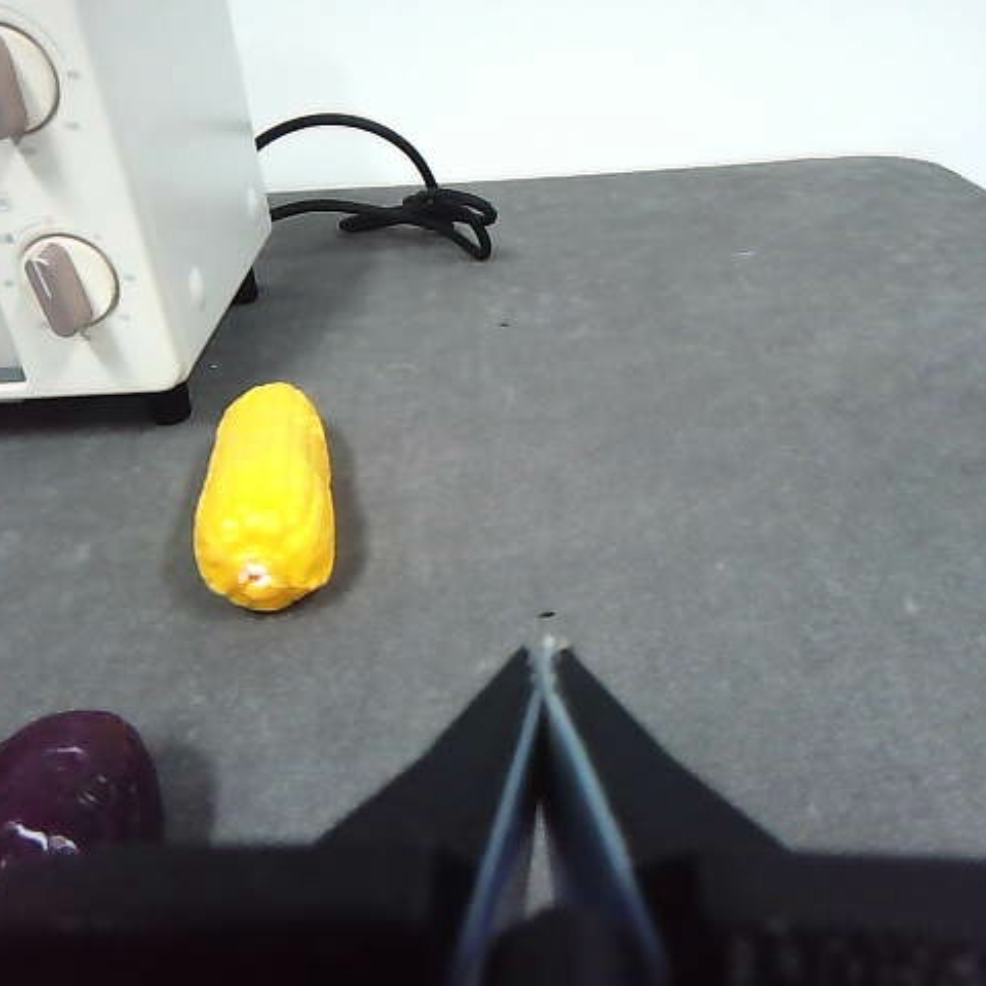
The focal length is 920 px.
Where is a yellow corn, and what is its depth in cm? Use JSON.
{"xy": [266, 502], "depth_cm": 30.5}
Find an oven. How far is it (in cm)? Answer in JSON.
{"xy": [60, 198], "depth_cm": 34.8}
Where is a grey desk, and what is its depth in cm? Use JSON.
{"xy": [802, 409], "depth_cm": 42.9}
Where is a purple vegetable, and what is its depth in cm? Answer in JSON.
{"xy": [40, 800], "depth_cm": 20.4}
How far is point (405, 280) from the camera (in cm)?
57.7
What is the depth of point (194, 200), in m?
0.42
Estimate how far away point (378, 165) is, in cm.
74.3
